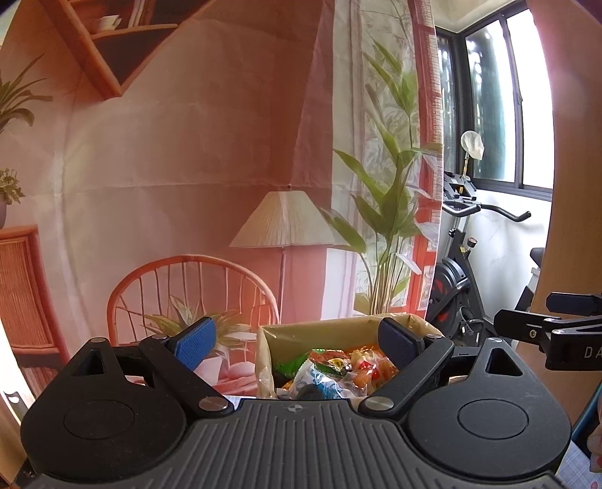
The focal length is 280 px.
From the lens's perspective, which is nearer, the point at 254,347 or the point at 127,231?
the point at 127,231

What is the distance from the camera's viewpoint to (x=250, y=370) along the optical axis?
65.9 centimetres

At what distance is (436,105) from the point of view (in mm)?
660

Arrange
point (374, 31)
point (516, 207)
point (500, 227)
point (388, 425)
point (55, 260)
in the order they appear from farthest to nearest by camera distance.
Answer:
point (500, 227), point (516, 207), point (374, 31), point (55, 260), point (388, 425)

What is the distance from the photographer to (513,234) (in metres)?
1.134

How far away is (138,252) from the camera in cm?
49.4

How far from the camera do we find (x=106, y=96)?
0.388m

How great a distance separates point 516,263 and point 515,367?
1499 millimetres

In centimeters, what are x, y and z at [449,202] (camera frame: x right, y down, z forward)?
(73.5, -25.2, 118.3)

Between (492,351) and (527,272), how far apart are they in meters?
1.434

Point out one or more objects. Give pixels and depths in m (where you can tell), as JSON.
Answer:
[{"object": "wooden panel", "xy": [572, 188]}, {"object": "brown cardboard box", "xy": [312, 330], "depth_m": 0.470}]

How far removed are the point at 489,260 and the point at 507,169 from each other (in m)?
0.584

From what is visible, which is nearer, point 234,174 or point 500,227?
point 234,174

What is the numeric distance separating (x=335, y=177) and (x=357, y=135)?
11.9cm

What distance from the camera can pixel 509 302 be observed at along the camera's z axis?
114.6 centimetres

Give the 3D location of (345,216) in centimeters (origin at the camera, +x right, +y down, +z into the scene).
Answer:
(11.5, -9.0, 63.9)

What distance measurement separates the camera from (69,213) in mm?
418

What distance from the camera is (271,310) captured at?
634 millimetres
